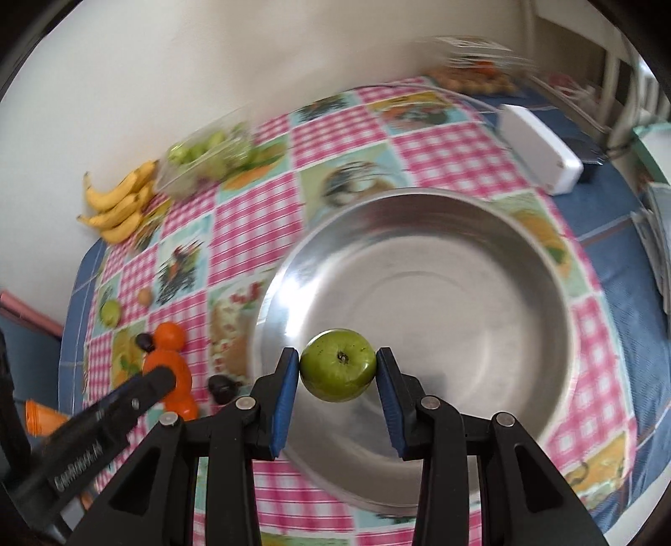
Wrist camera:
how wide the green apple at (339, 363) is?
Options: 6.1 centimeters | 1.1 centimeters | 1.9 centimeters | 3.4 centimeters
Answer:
3.4 centimeters
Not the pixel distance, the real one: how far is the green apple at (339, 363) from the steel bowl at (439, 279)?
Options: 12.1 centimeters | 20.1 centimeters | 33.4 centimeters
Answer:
12.1 centimeters
